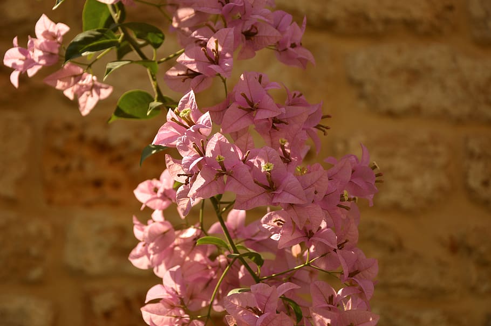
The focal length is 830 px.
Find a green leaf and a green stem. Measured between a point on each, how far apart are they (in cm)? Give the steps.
Green leaf: at (90, 42), depth ~ 60.9 cm
Green stem: at (140, 54), depth ~ 64.5 cm
Difference across the image ~ 3.2 cm
Depth difference = 64.5 - 60.9 = 3.6 cm
Total distance = sqrt(difference across the image**2 + depth difference**2) = sqrt(3.2**2 + 3.6**2) = 4.8 cm
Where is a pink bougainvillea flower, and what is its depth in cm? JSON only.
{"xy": [270, 182], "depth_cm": 53.0}
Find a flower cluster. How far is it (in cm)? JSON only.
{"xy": [279, 232], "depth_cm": 55.0}
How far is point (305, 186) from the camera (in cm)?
53.7
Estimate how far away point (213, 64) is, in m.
0.574
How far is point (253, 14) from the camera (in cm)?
59.5
